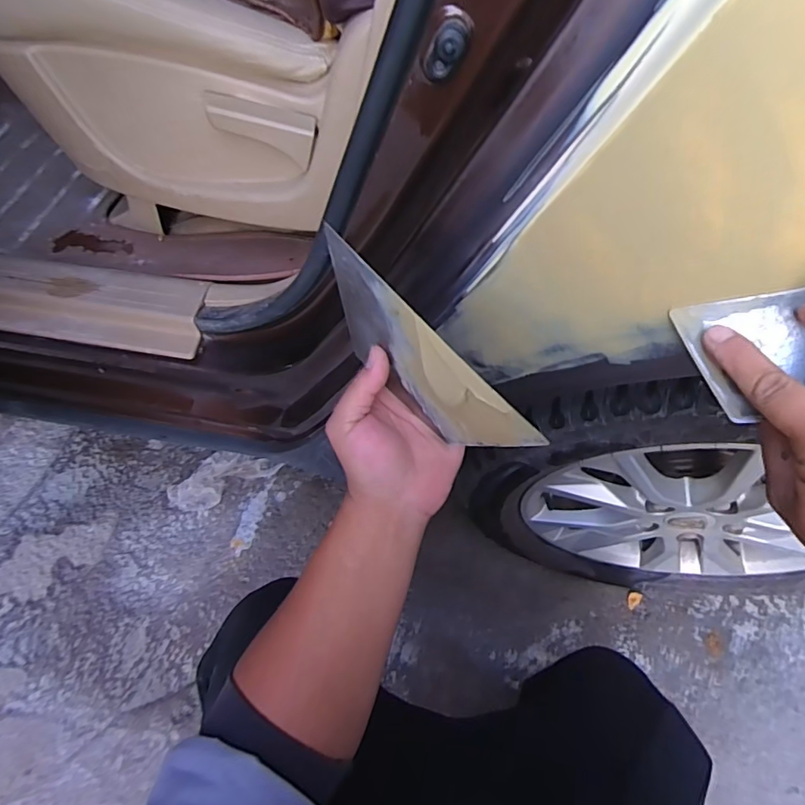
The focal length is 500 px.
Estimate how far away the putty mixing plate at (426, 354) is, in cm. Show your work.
Opposite edges: (324, 225), (547, 444)
Actual span ≈ 20.5 cm
Span in pixels = √((547 − 324)² + (444 − 225)²) = 313 px
Depth = focal length × actual span / span in pixels = 500 × 20.5 / 313 = 32.7 cm
